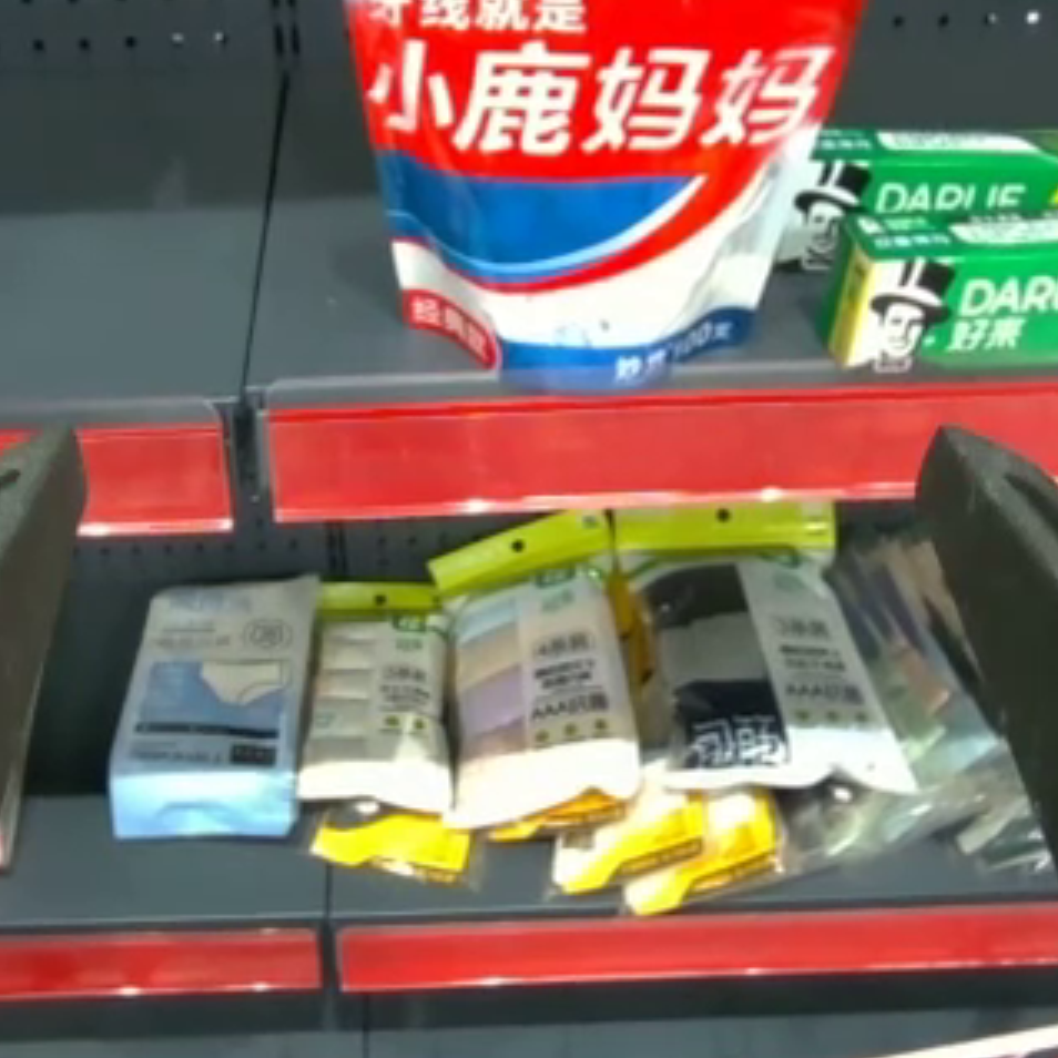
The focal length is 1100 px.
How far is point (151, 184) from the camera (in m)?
0.498
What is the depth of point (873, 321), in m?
0.365
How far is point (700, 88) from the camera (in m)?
0.313
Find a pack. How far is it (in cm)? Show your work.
Location: (603, 48)
Endpoints: (374, 146), (806, 146)
Apparent span = 806 - 374 = 432 px
Physical span: about 13.1 cm
Distance = focal length * physical span / apparent span = 1100 * 13.1 / 432 = 33.4 cm
